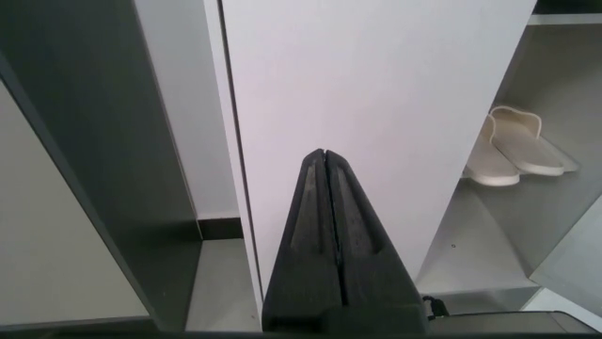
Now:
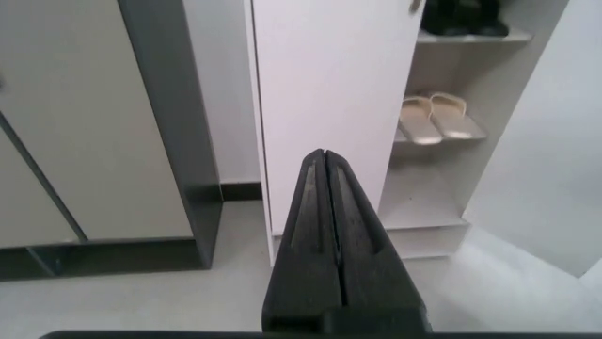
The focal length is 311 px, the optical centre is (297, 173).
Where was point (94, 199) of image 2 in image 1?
out of view
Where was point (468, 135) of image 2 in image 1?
[559, 170]
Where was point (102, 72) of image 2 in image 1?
out of view
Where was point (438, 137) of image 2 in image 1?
[516, 175]
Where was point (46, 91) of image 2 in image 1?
out of view
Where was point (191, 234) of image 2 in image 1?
[146, 311]
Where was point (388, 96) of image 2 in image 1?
[458, 119]
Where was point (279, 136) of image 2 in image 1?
[272, 182]
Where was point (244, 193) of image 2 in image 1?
[230, 229]
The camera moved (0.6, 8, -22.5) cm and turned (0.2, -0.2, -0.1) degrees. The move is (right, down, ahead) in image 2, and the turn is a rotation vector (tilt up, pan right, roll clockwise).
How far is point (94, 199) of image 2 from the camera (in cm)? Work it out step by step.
Match in image 1: out of view, so can't triangulate
Estimated depth ≈ 63.5 cm
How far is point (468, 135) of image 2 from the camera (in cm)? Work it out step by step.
Match in image 1: (559, 170)
Lens distortion: small
With the camera's turn undone = (559, 170) rotated by (-0.2, 0.2, 0.1) degrees = (561, 172)
Shift in x = 561 − 468 = 93 px
Pixels from centre = 561 − 297 = 264 px
Depth = (focal length × move right − pixels from centre × move ahead) ÷ shift = (311 × 0.6 − 264 × (-22.5)) ÷ 93 = (186.6 − (-5940)) ÷ 93 = 6126.6 ÷ 93 = 65.9 cm
